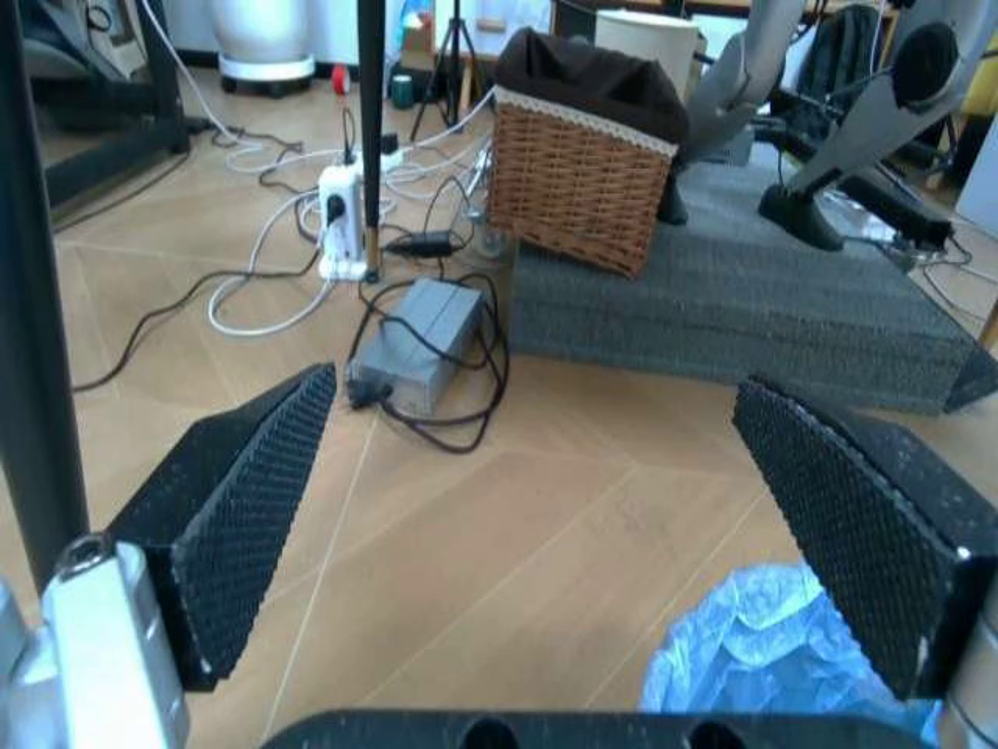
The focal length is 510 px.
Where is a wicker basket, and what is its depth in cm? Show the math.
Position in the image: (577, 186)
Edges: (494, 157), (655, 211)
Size in the image = √((655 - 494)² + (211 - 157)²) = 170 px
Real size ≈ 27.3 cm
Depth = focal length × real size / size in the image = 510 × 27.3 / 170 = 81.9 cm
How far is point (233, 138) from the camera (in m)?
1.652
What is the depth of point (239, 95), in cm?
208.7
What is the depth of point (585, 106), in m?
0.774
